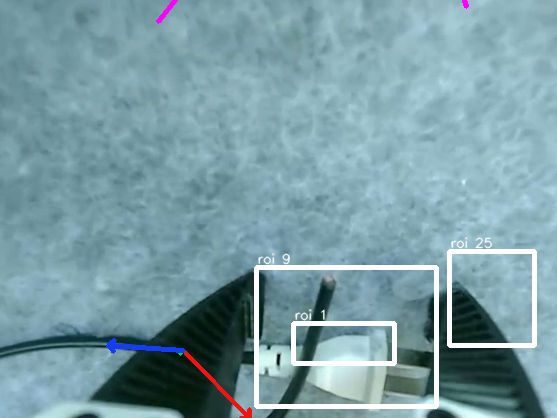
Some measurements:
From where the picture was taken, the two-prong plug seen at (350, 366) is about 4.6in away.
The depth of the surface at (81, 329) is 5.0in.
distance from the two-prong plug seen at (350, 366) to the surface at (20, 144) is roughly 4.1in
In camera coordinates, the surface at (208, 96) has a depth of 3.7in.
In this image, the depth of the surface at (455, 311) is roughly 4.1in.
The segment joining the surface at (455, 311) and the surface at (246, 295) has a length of 2.2in.
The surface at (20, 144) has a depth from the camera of 4.0in.
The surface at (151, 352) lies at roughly 3.6in from the camera.
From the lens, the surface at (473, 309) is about 4.1in away.
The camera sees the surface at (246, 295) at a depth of 4.4in.
